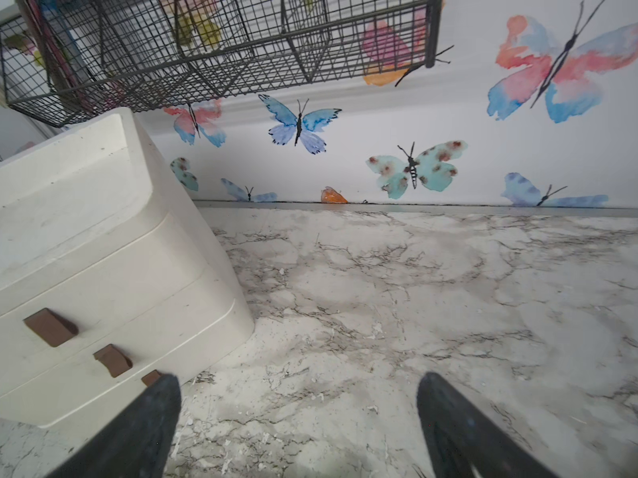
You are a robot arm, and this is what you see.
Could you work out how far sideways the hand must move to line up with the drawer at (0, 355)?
left 258 millimetres
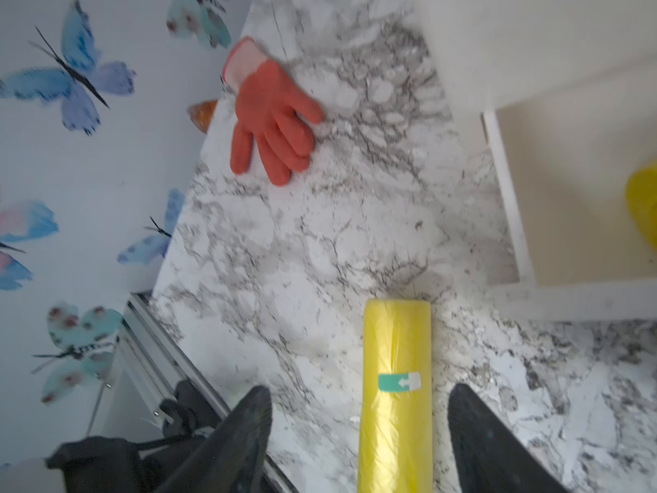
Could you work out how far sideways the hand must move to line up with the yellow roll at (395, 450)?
right 26 millimetres
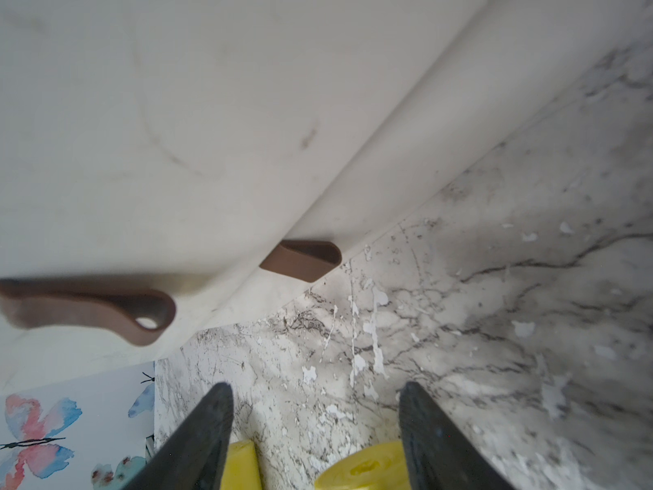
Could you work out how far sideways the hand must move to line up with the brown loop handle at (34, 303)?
left 64 millimetres
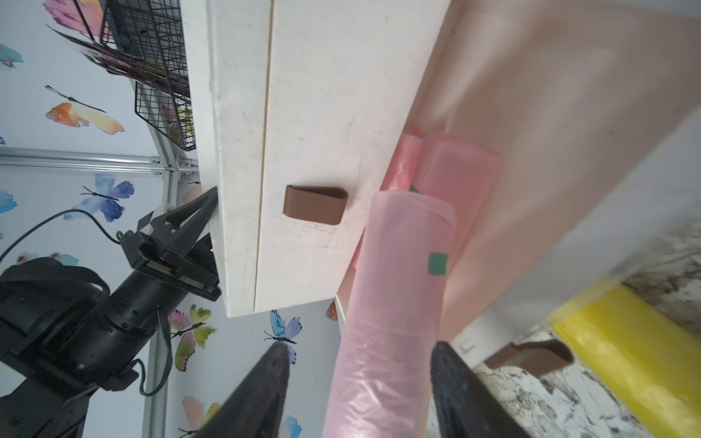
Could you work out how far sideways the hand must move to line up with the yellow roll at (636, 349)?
right 165 millimetres
